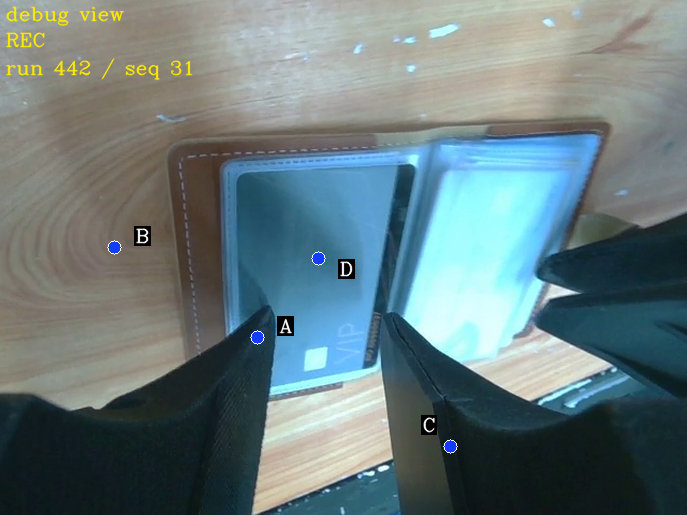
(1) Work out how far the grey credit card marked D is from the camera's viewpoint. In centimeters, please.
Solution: 15.1 centimetres.
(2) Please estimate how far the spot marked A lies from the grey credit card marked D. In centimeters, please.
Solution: 4.3 centimetres.
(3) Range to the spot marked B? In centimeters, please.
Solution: 12.5 centimetres.
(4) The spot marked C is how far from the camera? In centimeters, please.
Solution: 6.3 centimetres.
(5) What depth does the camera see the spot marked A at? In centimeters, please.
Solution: 11.5 centimetres.
